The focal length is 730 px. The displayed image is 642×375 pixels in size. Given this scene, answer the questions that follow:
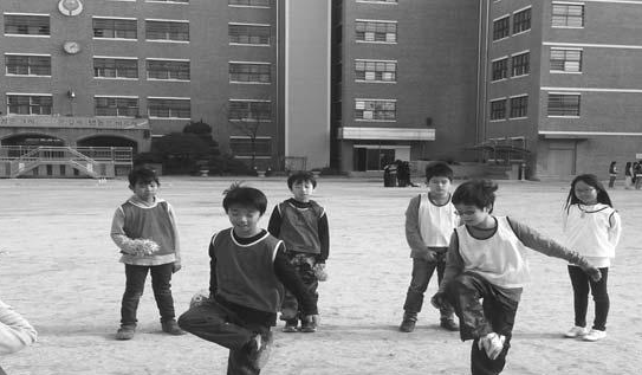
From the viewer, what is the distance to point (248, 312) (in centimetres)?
471

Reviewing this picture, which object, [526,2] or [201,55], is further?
[201,55]

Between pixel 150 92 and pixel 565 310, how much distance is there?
182ft

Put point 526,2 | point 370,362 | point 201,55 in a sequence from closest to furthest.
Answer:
point 370,362, point 526,2, point 201,55

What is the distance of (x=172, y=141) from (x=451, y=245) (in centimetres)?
5134

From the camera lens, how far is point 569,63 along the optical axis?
4931 cm

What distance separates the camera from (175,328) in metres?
6.90

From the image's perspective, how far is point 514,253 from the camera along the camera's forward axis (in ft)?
15.8

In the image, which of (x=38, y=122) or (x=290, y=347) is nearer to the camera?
(x=290, y=347)

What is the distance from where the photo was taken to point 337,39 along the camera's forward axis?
204 ft

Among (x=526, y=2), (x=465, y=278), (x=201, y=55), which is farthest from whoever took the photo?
(x=201, y=55)

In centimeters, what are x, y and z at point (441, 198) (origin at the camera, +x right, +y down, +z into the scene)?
(116, 10, 696)

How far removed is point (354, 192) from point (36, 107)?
120ft

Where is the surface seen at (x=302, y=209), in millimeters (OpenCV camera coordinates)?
(-182, 221, 7175)

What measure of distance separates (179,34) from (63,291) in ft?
177

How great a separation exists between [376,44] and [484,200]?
181ft

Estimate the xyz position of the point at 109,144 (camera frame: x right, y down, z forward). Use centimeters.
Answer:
(-1628, -325, 5814)

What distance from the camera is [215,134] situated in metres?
60.9

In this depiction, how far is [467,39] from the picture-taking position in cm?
5922

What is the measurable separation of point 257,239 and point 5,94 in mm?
59796

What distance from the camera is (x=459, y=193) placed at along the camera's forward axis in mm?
4800

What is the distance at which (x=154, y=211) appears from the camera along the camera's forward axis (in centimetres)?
687
